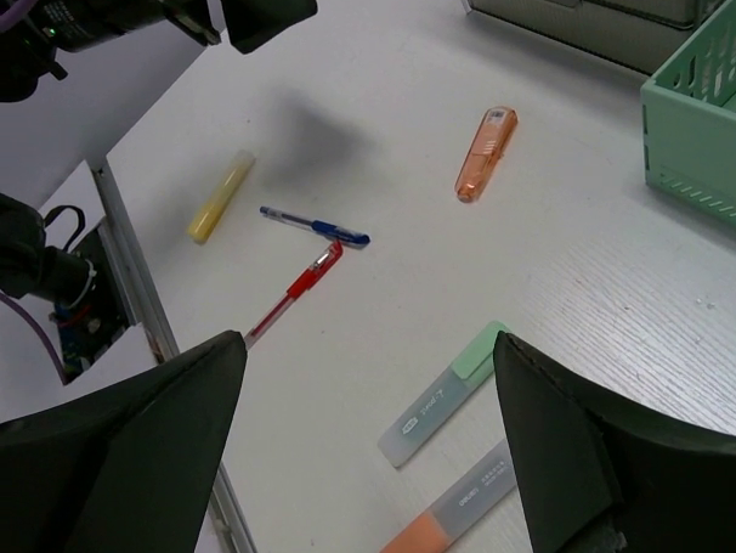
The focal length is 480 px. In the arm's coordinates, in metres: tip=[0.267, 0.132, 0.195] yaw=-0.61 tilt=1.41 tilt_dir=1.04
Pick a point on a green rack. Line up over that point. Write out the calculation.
Green rack: at (730, 49)
Going straight down, the gripper lands at: (512, 445)
Offset right in the picture ≈ 0.167 m
Offset up in the picture ≈ 0.199 m
Picture right, in the arm's axes = (cos(yaw), sin(yaw)) = (cos(-0.61), sin(-0.61)) = (0.820, -0.573)
Picture up, in the arm's axes = (-sin(yaw), cos(yaw)) = (0.573, 0.820)
Move = offset right × picture right + offset up × picture up = 0.167 × (0.820, -0.573) + 0.199 × (0.573, 0.820) = (0.251, 0.067) m
Goal = tip + move = (0.267, 0.132) + (0.251, 0.067) = (0.518, 0.199) m
Distance to move = √(0.251² + 0.067²) = 0.260 m
Already lined up (within 0.02 m)? 0.260 ≥ 0.02, so no
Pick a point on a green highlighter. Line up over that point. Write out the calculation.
Green highlighter: at (470, 367)
Going straight down, the gripper lands at: (512, 445)
Offset right in the picture ≈ -0.017 m
Offset up in the picture ≈ 0.048 m
Picture right, in the arm's axes = (cos(yaw), sin(yaw)) = (cos(-0.61), sin(-0.61)) = (0.820, -0.573)
Picture up, in the arm's axes = (-sin(yaw), cos(yaw)) = (0.573, 0.820)
Move = offset right × picture right + offset up × picture up = -0.017 × (0.820, -0.573) + 0.048 × (0.573, 0.820) = (0.014, 0.049) m
Goal = tip + move = (0.267, 0.132) + (0.014, 0.049) = (0.281, 0.181) m
Distance to move = √(0.014² + 0.049²) = 0.051 m
Already lined up (within 0.02 m)? 0.051 ≥ 0.02, so no
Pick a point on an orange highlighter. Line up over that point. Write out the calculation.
Orange highlighter: at (500, 119)
Going straight down, the gripper lands at: (512, 445)
Offset right in the picture ≈ 0.026 m (measured parallel to the ground, though from here the point appears left of the landing spot)
Offset up in the picture ≈ 0.250 m
Picture right, in the arm's axes = (cos(yaw), sin(yaw)) = (cos(-0.61), sin(-0.61)) = (0.820, -0.573)
Picture up, in the arm's axes = (-sin(yaw), cos(yaw)) = (0.573, 0.820)
Move = offset right × picture right + offset up × picture up = 0.026 × (0.820, -0.573) + 0.250 × (0.573, 0.820) = (0.165, 0.190) m
Goal = tip + move = (0.267, 0.132) + (0.165, 0.190) = (0.432, 0.322) m
Distance to move = √(0.165² + 0.190²) = 0.252 m
Already lined up (within 0.02 m)? 0.252 ≥ 0.02, so no
